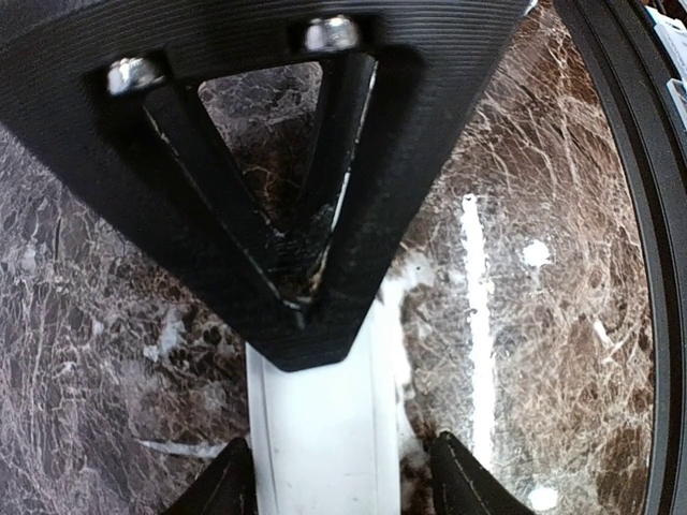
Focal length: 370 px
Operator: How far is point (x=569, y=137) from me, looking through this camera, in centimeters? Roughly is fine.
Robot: The camera is 12 centimeters from point (x=569, y=137).
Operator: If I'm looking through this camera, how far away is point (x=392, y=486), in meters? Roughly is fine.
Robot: About 0.08 meters from the camera.
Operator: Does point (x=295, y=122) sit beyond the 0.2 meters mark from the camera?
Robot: no
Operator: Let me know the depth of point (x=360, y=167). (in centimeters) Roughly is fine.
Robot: Roughly 5 centimeters.
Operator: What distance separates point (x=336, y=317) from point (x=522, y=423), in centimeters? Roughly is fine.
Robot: Roughly 7 centimeters.
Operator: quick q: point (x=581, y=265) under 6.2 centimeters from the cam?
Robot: no
